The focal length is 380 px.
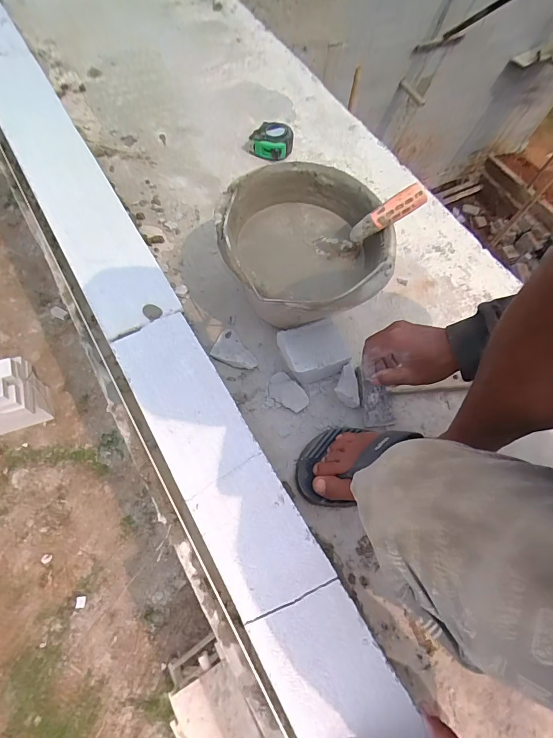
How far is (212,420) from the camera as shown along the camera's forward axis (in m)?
0.411

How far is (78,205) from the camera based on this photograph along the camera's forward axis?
0.519 meters

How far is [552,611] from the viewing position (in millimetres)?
239

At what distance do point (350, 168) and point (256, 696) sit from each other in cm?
91.3

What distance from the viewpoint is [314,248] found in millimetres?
580

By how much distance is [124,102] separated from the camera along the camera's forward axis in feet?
2.706

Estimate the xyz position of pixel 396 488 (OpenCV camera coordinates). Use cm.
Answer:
(9.2, 9.1, 28.7)

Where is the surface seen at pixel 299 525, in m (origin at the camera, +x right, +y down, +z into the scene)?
(0.023, 0.157, 0.378)

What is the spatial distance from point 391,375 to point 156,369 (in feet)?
0.934

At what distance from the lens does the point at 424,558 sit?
271 mm

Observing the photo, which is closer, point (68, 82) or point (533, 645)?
point (533, 645)

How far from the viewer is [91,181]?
0.541 m

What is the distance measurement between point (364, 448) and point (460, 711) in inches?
12.44

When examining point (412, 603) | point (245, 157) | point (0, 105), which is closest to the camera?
point (412, 603)

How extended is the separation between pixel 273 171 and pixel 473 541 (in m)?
0.516

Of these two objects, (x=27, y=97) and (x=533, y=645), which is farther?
(x=27, y=97)

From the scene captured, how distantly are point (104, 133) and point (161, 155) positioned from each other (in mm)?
131

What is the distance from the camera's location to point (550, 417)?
32.0 centimetres

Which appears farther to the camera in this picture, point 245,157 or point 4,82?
point 245,157

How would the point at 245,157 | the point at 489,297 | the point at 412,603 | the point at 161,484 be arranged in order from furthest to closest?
the point at 245,157, the point at 489,297, the point at 161,484, the point at 412,603

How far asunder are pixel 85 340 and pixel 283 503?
0.388 meters

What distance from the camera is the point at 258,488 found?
0.389 meters

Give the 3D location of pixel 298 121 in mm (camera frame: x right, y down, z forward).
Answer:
(50, -568, 864)
